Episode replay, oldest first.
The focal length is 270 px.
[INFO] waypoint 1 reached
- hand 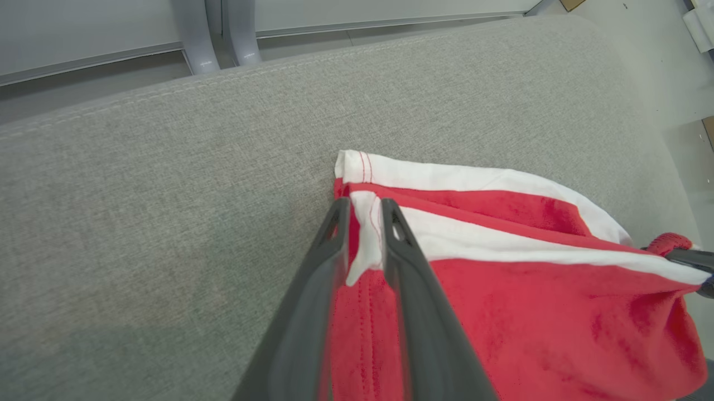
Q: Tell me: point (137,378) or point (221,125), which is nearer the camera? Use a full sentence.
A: Of point (137,378) and point (221,125), the lower depth value goes to point (137,378).
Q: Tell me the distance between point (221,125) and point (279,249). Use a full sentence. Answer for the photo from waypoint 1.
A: The Euclidean distance from point (221,125) to point (279,249) measures 2.7 inches.
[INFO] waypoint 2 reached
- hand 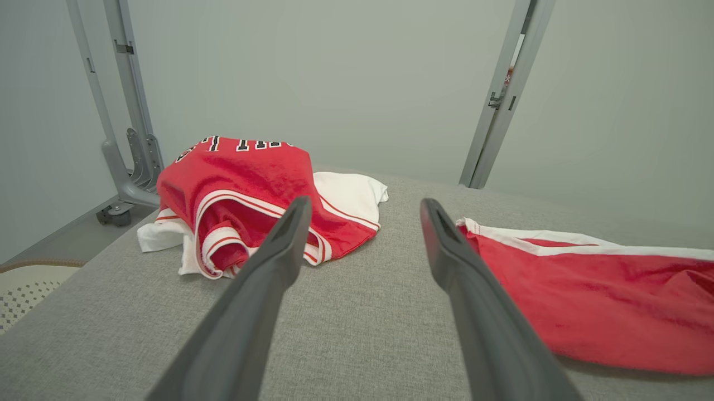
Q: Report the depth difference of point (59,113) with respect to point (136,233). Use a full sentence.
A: How much farther point (59,113) is than point (136,233) from the camera: 11.5 inches.
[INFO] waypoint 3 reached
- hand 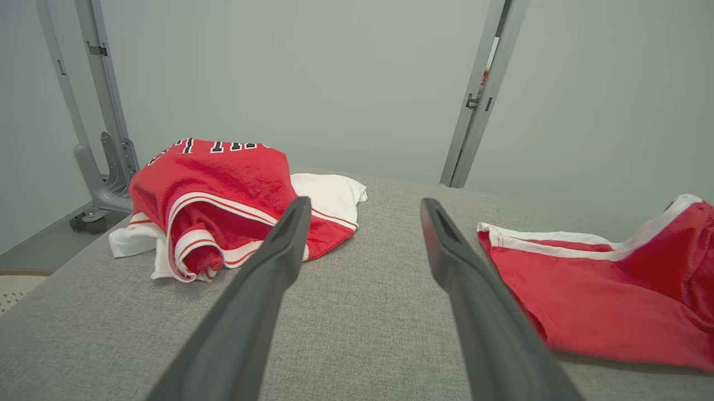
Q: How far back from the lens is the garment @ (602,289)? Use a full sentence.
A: In camera coordinates, the garment @ (602,289) has a depth of 10.0 inches.
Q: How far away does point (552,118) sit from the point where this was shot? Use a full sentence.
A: From the viewpoint of this photo, point (552,118) is 27.4 inches away.
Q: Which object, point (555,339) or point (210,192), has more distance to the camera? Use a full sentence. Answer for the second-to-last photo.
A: When point (555,339) and point (210,192) are compared by camera distance, the farther is point (210,192).
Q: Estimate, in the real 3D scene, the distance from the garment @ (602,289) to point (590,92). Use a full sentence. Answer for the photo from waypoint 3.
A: A straight line from the garment @ (602,289) to point (590,92) would be 25.0 inches long.
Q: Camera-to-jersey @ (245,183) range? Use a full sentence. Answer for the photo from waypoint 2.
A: The distance between the lens and the jersey @ (245,183) is 11.2 inches.
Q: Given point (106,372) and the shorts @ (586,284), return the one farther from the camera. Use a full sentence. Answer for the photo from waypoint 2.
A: Comparing point (106,372) with the shorts @ (586,284), the object at greater depth is the shorts @ (586,284).
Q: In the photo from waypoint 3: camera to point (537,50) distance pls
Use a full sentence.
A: Point (537,50) is at a depth of 24.8 inches.
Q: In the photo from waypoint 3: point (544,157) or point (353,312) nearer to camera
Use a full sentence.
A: Comparing how far point (544,157) and point (353,312) are from the camera, the nearer is point (353,312).
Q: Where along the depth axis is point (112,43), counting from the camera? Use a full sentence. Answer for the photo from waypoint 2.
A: From where the picture was taken, point (112,43) is about 28.0 inches away.
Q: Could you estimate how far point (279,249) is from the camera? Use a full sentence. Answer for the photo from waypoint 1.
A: From the lens, point (279,249) is about 5.3 inches away.
